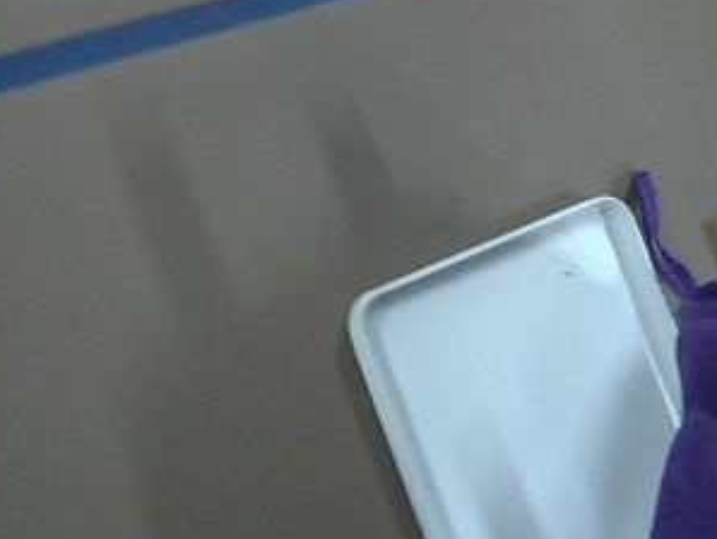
[request] Guess how far the spot at x=395, y=145 is from the lens. [inches] Just the number.
[reply] 13.6
[request] what depth is the spot at x=455, y=422 at
[inches] Just the number.
[reply] 13.5
[request] What's the depth of the spot at x=429, y=61 in this frame, in inches? Just the number.
[reply] 13.9
[request] In this picture, how far from the camera is the spot at x=22, y=525, in inches? Just the number.
[reply] 11.5
